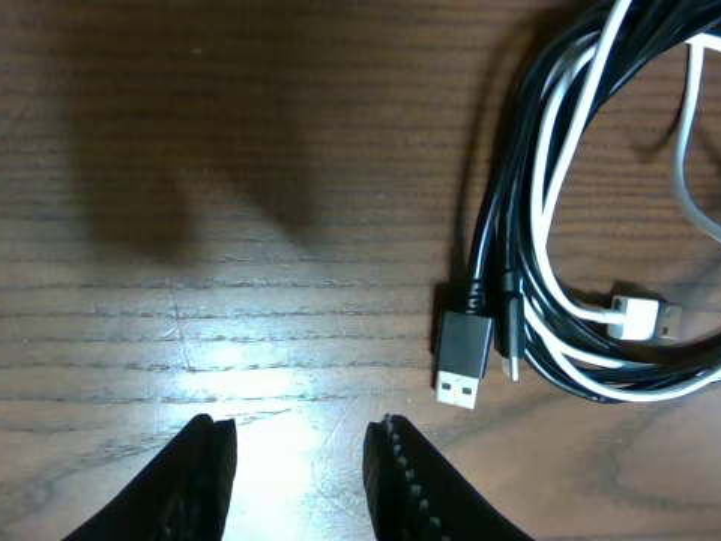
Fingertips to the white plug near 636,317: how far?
Approximately 12.9cm
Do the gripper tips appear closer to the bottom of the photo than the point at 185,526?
No
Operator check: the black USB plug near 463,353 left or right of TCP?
Right
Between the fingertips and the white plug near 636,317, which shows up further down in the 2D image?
The fingertips
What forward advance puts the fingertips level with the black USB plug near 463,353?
Approximately 4.7cm
